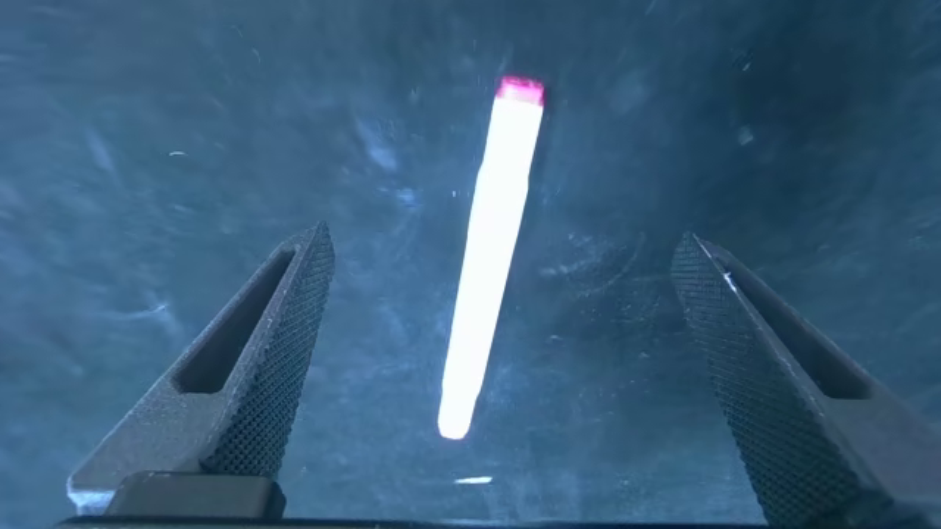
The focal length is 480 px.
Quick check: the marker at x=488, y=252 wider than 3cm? No
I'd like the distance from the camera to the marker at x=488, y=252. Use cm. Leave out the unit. 16.5
